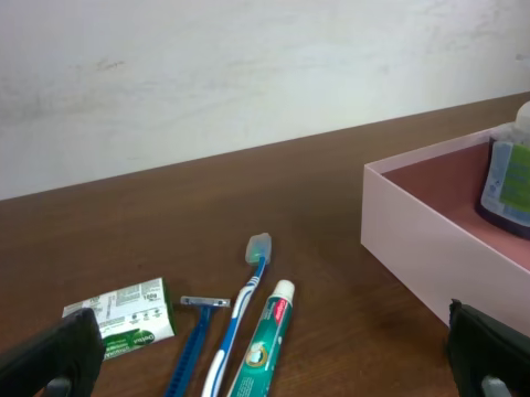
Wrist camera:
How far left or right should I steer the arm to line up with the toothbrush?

left: 1.7 cm

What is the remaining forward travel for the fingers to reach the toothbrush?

25.0 cm

